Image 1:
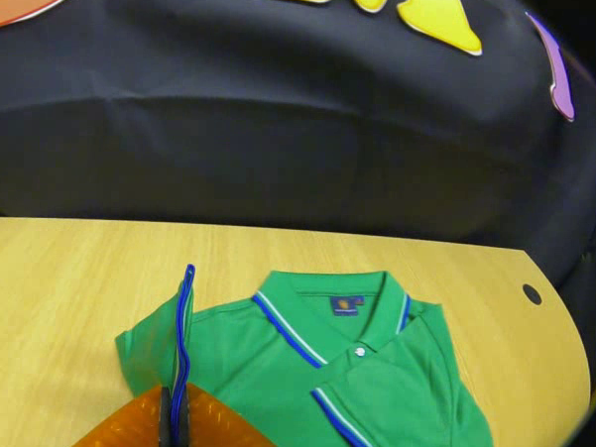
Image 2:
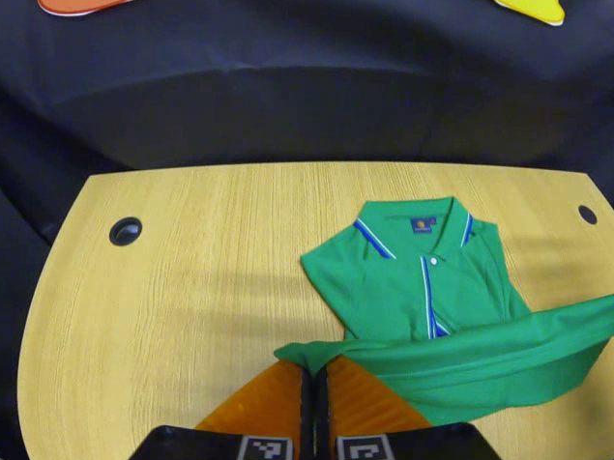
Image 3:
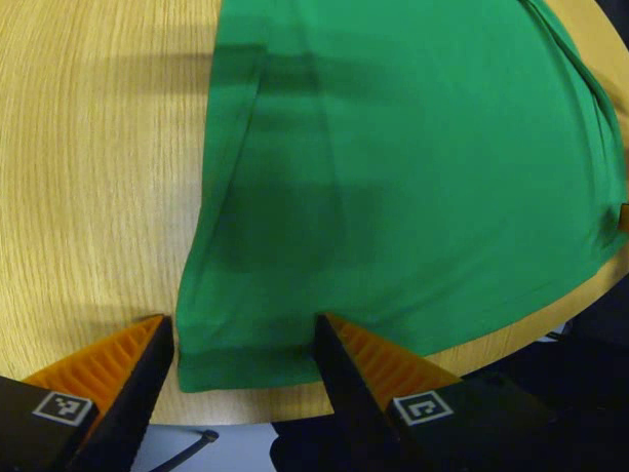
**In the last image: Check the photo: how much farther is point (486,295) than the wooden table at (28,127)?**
7 cm

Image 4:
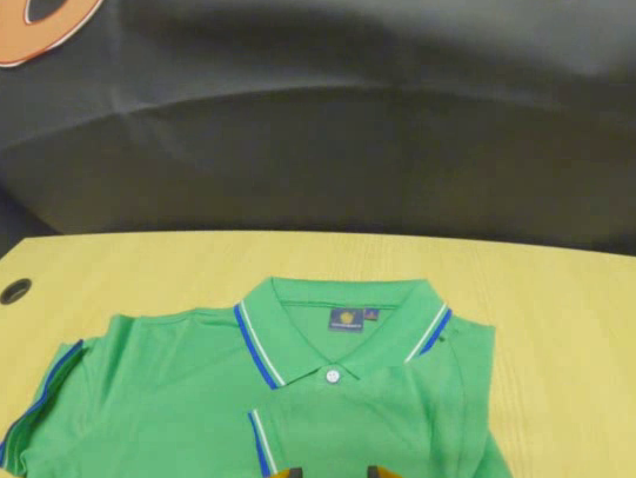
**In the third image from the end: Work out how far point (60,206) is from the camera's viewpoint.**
52 cm

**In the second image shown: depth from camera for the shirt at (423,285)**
34 cm

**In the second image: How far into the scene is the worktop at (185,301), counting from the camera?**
34 cm

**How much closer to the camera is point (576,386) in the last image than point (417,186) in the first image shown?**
21 cm

